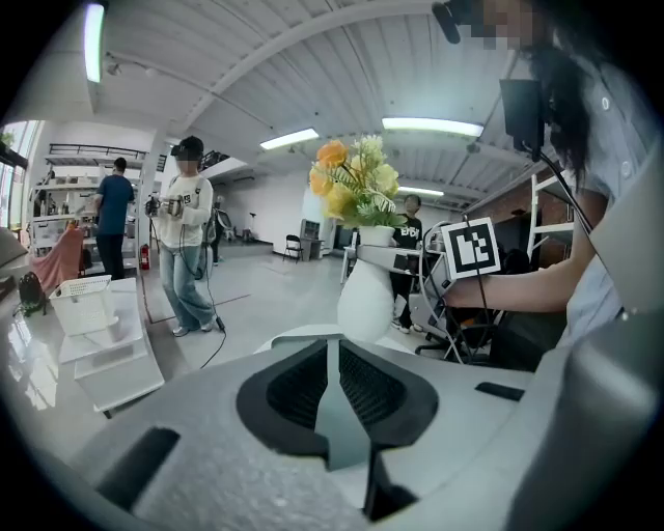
Quick one: depth of the surface at column 241, row 191 in m?
5.13 m
Check if the surface at column 301, row 152 is closer to camera than the surface at column 349, row 308. Return a boolean.
False
Judge whether the surface at column 306, row 210 lies more than 6 m away from the camera. Return a boolean.
False
At what distance from the camera does the surface at column 218, row 282 appear in m?
2.18 m
Distance of the surface at column 376, row 133 from the lens in m?
2.21 m
